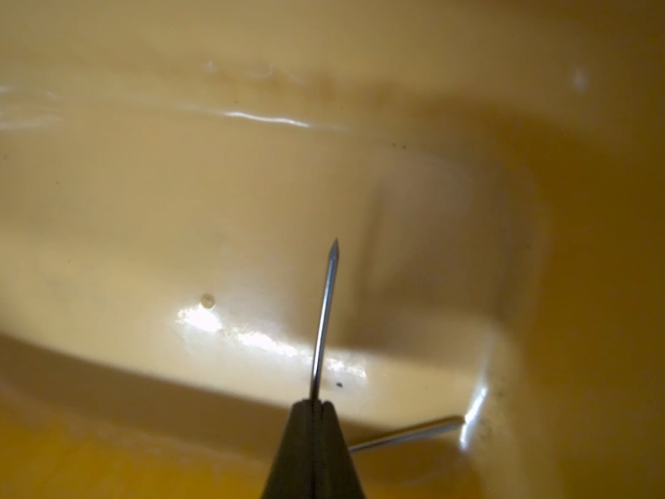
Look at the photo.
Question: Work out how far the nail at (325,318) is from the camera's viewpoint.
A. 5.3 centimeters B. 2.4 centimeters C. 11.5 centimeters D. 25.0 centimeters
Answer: C.

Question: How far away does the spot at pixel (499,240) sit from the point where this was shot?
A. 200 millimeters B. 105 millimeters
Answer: B.

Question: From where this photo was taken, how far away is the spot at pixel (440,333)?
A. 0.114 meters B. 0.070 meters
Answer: A.

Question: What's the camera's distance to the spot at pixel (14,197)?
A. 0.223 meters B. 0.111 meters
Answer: B.

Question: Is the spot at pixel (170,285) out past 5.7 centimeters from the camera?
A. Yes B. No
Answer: A.

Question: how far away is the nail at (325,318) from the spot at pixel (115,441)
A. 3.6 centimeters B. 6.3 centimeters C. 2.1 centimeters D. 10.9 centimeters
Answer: D.

